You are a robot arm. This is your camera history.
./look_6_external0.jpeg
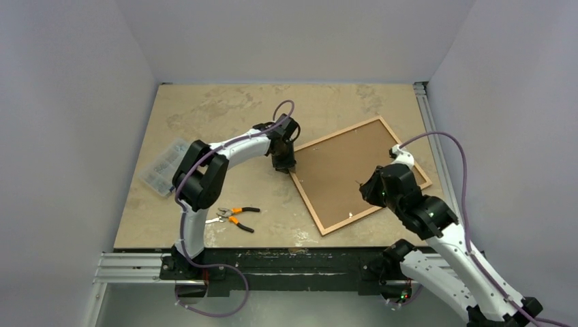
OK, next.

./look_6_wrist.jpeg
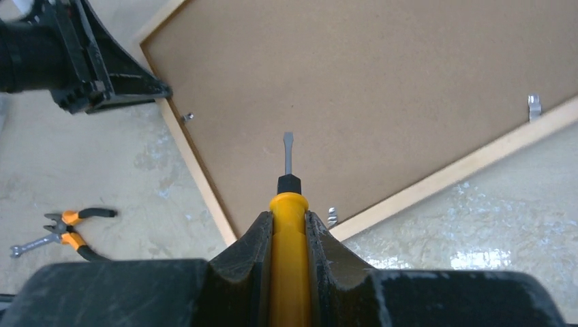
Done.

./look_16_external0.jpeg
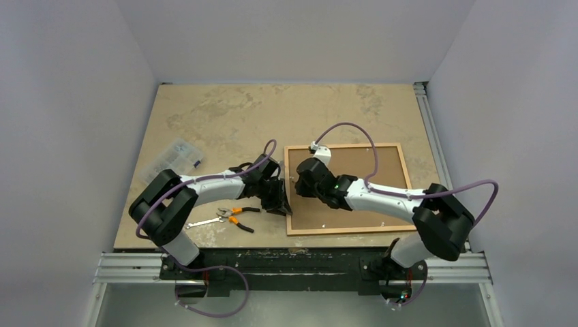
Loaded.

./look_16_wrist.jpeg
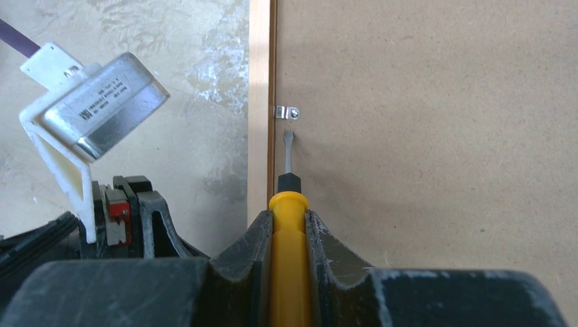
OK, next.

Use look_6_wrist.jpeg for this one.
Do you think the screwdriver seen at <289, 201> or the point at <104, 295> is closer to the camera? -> point at <104, 295>
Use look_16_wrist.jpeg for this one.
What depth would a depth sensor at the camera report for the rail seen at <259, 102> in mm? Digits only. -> 189
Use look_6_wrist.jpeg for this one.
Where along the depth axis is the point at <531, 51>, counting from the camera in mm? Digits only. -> 240
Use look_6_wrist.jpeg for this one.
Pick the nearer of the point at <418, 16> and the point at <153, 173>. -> point at <418, 16>
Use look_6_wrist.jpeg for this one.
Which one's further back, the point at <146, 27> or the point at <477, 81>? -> point at <146, 27>
